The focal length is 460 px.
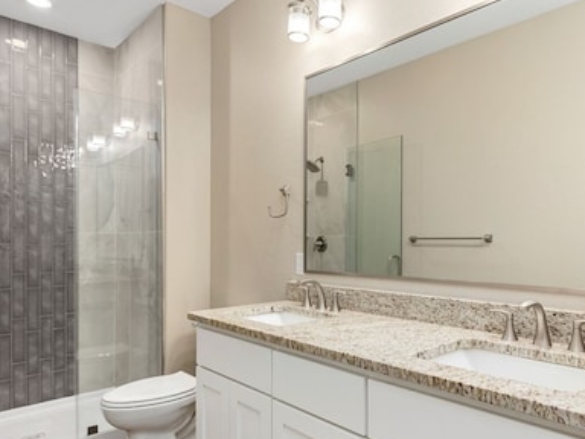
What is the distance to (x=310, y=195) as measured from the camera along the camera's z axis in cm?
224

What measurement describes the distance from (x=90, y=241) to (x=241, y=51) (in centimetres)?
144

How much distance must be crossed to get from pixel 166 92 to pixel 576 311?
248 centimetres

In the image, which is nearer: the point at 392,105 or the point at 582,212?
the point at 582,212

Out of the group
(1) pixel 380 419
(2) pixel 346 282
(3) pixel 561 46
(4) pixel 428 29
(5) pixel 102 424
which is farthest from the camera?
(5) pixel 102 424

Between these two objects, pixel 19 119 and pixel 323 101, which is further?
pixel 19 119

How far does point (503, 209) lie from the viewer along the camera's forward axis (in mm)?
1460

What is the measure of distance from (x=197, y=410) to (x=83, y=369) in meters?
1.34

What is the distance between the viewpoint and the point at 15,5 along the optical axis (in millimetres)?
3052

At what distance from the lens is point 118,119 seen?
120 inches

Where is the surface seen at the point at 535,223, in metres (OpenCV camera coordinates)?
(0.77, 0.01, 1.37)

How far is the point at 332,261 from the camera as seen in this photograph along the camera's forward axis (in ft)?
6.93

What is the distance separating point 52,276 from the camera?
10.9ft

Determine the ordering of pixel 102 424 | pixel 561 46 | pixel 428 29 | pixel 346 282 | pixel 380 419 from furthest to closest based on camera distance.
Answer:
pixel 102 424 → pixel 346 282 → pixel 428 29 → pixel 561 46 → pixel 380 419

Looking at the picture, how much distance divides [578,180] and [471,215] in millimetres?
376

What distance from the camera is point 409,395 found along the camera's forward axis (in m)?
1.06

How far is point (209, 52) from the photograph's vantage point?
10.1 ft

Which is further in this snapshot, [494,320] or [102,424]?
[102,424]

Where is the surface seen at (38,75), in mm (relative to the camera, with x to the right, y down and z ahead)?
(-1595, -913, 3342)

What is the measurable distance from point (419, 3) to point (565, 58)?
64 centimetres

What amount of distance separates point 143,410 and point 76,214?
1.33 m

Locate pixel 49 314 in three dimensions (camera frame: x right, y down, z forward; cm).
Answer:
(-157, 64, 330)

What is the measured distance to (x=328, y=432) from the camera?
1.27 m
